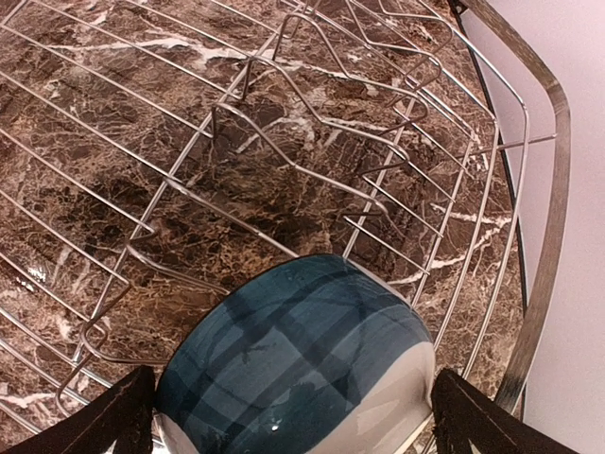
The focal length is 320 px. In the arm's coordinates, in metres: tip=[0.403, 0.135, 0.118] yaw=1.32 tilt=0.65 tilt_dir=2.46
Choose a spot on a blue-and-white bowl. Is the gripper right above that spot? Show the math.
Blue-and-white bowl: at (294, 359)
Going straight down, the gripper lands at: (294, 392)
Gap right in the image ≈ -0.009 m
Gap up in the image ≈ 0.018 m
Image right, in the arm's axes = (cos(yaw), sin(yaw)) = (cos(1.32), sin(1.32)) = (0.248, 0.969)
Image up, in the arm's axes = (-sin(yaw), cos(yaw)) = (-0.969, 0.248)
Move = gap right · image right + gap up · image up = -0.009 · (0.248, 0.969) + 0.018 · (-0.969, 0.248) = (-0.020, -0.004) m
Target = tip + move = (0.403, 0.135) + (-0.020, -0.004) = (0.383, 0.131) m
Distance to move = √((-0.020)² + (-0.004)²) = 0.02040 m
Lined up (within 0.02 m)? 0.02040 ≥ 0.02, so no
